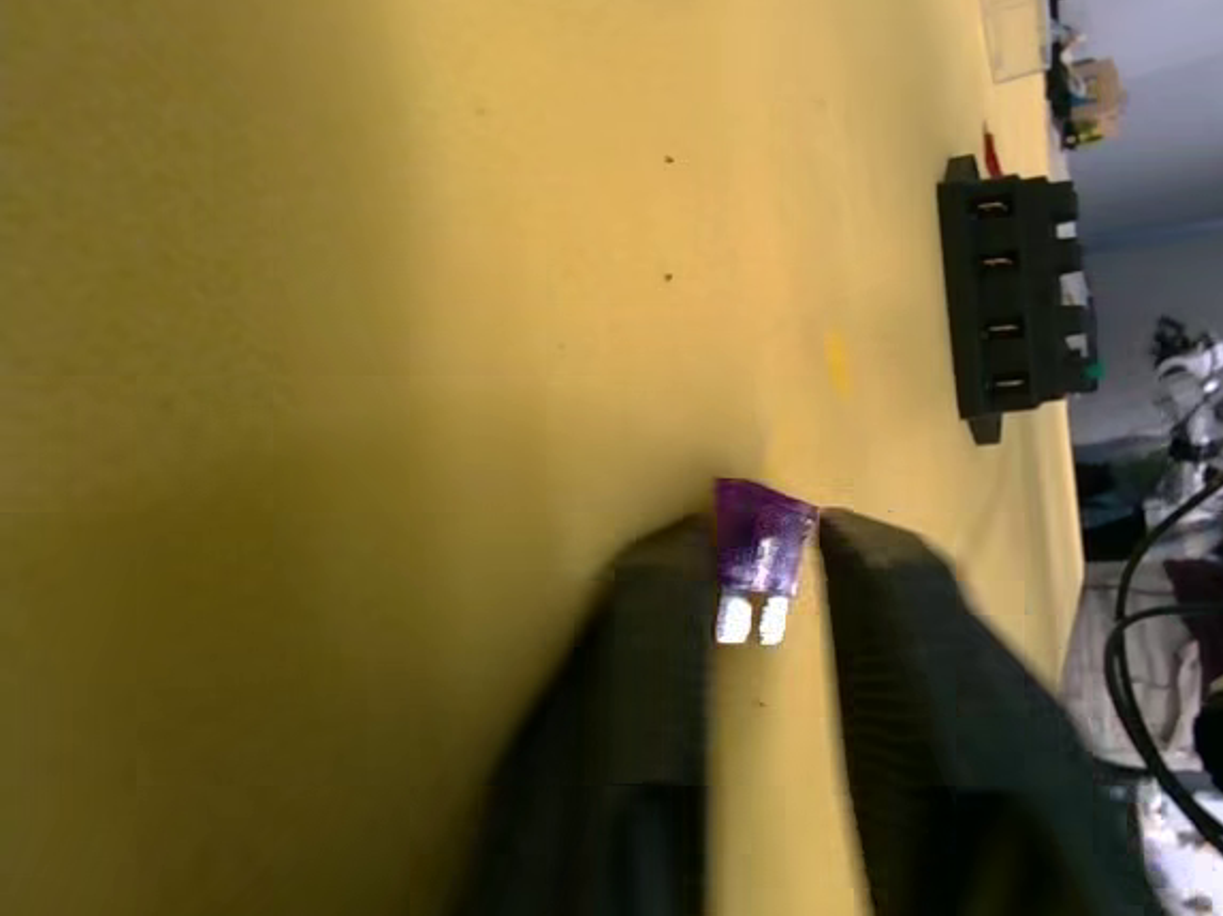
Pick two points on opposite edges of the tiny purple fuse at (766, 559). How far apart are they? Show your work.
True size ≈ 1.9 cm
Edges: (766, 485), (766, 643)
Apparent size = 643 − 485 = 158 px
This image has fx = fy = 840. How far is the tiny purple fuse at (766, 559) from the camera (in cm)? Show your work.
Depth = focal length × true size ÷ apparent size = 840 × 1.9 ÷ 158 = 10.1 cm
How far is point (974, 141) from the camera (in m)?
0.30
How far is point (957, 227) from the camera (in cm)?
23.0
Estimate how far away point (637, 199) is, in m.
0.09
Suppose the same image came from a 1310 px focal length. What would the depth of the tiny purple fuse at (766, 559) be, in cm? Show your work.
Depth = focal length × true size ÷ apparent size = 1310 × 1.9 ÷ 158 = 15.8 cm
